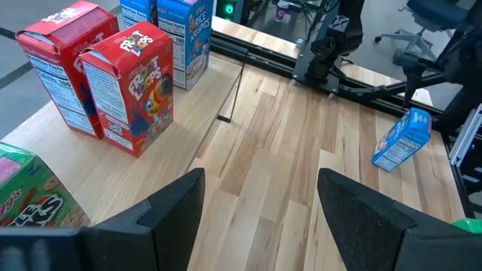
**If the green box at (39, 204) were pushed to the left in the image, would it end up nearer the photo's centre?**
no

**If the red box at (128, 61) swapped spots with whatever lies at the centre of the frame, would the centre item head left or right?**
left

